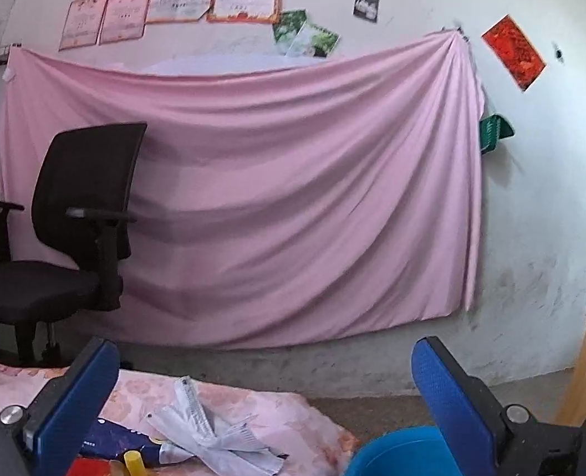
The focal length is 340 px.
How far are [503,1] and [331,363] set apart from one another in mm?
1951

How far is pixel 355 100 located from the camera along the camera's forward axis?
3.668 feet

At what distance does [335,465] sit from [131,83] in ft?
4.033

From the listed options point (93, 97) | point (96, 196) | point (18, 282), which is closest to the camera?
point (18, 282)

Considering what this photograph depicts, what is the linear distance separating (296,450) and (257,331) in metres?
0.845

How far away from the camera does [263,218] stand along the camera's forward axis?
1108 mm

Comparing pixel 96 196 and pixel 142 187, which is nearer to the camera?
pixel 96 196

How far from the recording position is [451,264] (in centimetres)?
115.5

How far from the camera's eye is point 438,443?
0.364 m

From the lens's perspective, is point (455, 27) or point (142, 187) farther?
point (455, 27)

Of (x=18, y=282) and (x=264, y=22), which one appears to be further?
(x=264, y=22)

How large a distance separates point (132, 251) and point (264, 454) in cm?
96.1

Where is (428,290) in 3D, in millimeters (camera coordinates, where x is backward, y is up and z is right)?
(-1167, -188, 497)

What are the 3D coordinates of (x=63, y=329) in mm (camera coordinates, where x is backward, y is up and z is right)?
(-1050, -352, -867)

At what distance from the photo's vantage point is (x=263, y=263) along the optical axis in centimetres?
111.6

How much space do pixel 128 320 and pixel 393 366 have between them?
1.017 m

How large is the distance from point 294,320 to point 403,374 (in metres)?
0.542

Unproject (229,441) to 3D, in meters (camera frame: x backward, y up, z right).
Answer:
(-0.264, -0.183, -0.053)

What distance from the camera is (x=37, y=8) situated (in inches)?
39.02

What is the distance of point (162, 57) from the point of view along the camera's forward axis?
108.5cm

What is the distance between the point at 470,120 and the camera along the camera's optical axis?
3.715 feet

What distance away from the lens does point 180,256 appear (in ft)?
3.571

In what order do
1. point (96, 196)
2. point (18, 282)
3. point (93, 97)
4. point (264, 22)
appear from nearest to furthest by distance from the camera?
point (18, 282), point (96, 196), point (93, 97), point (264, 22)
